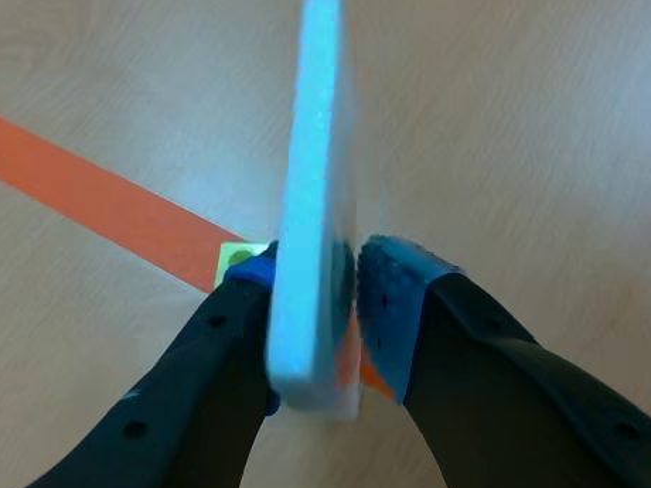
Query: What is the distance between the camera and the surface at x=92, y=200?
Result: 17.3 centimeters from the camera.
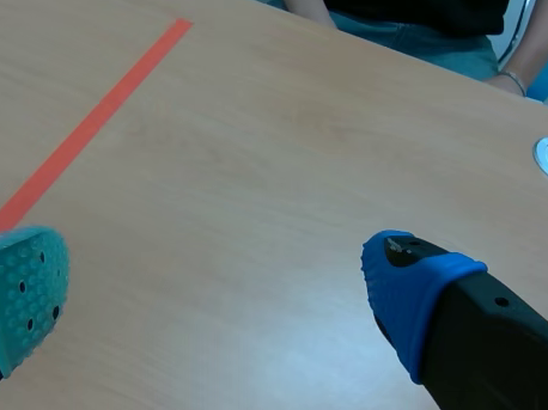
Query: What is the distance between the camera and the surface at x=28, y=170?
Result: 39.9 centimeters from the camera.
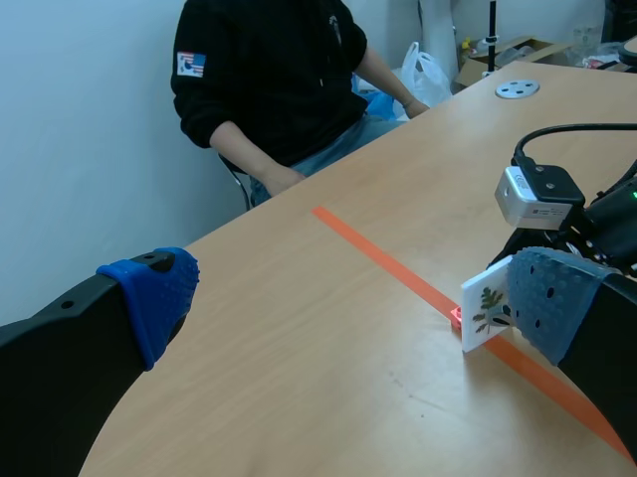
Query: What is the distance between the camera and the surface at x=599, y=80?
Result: 68.9 centimeters from the camera.
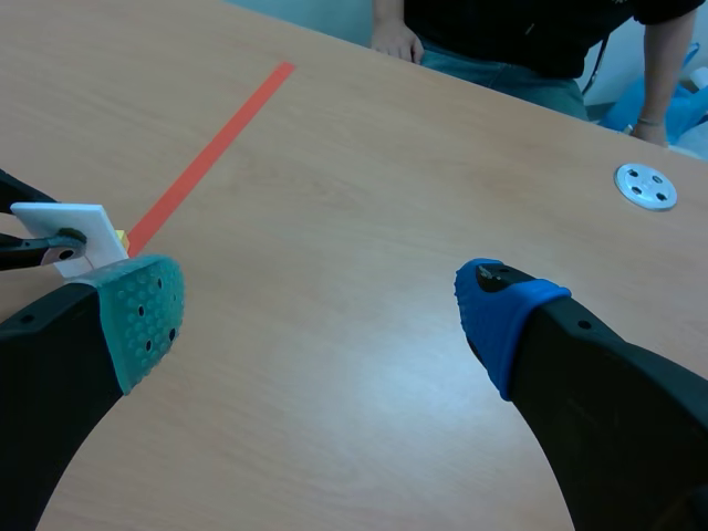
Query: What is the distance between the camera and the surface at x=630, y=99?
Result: 161.3 centimeters from the camera.
